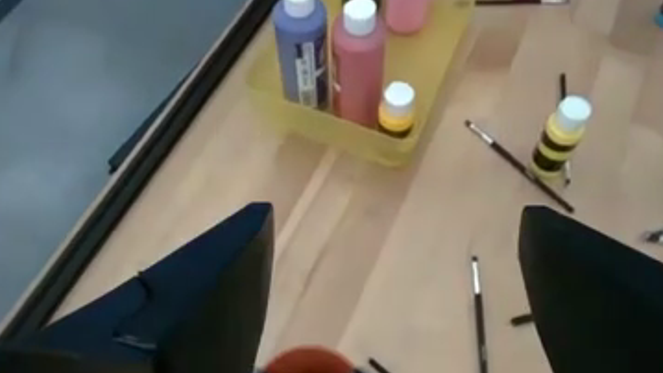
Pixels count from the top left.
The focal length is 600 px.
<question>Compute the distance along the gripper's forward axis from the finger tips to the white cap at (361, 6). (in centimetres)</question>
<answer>About 41.5 centimetres.</answer>
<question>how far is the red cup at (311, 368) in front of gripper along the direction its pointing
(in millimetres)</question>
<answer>About 234 millimetres.</answer>
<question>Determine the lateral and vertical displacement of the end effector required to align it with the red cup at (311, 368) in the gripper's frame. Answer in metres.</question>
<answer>0.031 metres left, 0.243 metres down.</answer>
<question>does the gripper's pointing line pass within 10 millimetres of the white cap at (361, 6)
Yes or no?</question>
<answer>No.</answer>
